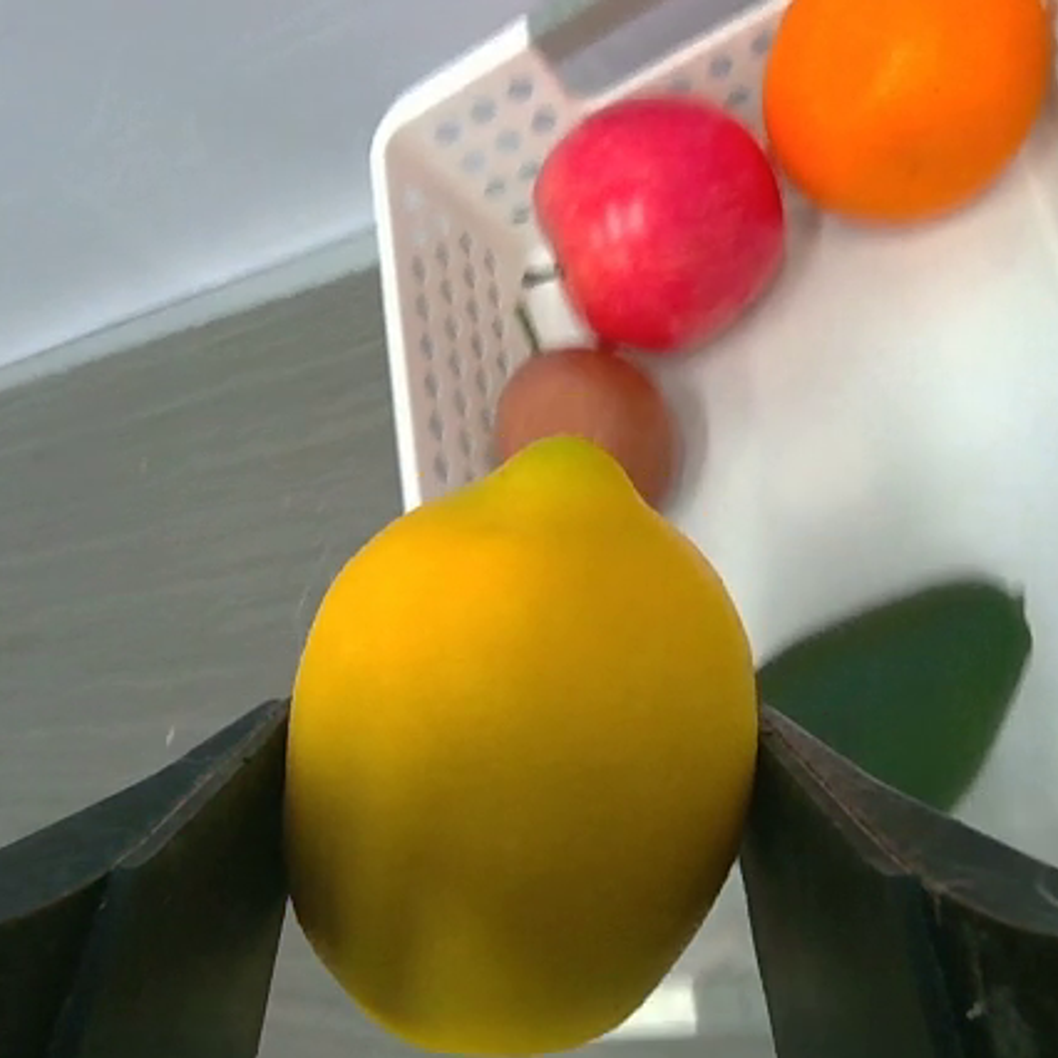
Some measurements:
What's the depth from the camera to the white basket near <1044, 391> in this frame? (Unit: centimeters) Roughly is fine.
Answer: 28 cm
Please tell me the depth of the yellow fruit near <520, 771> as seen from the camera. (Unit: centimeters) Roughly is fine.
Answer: 10 cm
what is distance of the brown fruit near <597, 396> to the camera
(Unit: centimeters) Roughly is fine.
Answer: 30 cm
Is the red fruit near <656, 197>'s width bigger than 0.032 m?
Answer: Yep
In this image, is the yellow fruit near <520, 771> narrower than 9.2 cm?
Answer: Yep
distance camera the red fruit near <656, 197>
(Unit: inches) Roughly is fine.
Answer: 11 in
